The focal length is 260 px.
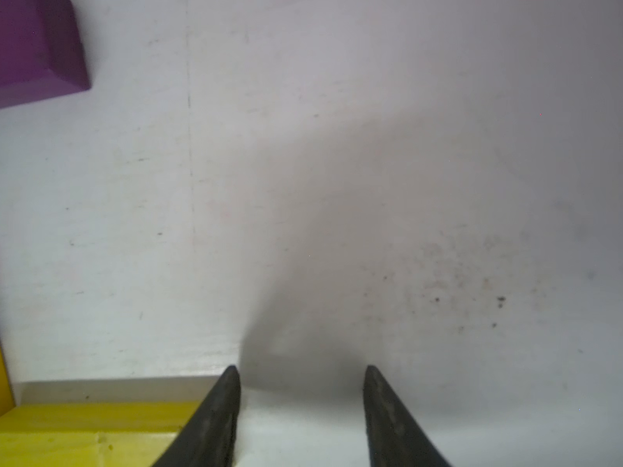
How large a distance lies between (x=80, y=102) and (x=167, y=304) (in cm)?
7.4

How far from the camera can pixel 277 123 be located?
8.9 centimetres

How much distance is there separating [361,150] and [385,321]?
58 mm

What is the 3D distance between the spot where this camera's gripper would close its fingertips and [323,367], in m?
0.01

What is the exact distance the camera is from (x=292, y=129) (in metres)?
0.09

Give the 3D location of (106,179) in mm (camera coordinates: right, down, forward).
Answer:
(-74, -18, 90)

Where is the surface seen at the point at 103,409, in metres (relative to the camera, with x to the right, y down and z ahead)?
(-0.082, 0.065, 0.099)

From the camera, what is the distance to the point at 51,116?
8.8 cm

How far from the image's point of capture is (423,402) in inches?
3.98

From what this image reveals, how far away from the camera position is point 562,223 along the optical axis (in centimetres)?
9.3

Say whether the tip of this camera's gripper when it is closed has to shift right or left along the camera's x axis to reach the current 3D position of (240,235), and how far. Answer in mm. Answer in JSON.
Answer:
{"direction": "left", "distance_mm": 21}

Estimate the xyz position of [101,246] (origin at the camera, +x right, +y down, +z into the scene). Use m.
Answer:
(-0.079, 0.005, 0.093)

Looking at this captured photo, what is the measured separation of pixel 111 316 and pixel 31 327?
0.04 m

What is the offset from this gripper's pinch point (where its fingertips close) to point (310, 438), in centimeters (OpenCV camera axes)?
(0.5, 2.4, 0.8)

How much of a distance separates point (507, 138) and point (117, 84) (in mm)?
134

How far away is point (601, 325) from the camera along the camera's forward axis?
0.10m

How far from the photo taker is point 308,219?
93 mm

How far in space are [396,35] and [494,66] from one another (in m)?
0.03

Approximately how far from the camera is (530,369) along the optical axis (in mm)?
99

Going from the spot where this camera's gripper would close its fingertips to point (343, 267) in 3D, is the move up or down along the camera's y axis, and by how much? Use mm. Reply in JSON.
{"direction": "up", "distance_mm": 38}

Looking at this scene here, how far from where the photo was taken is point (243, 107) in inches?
3.47
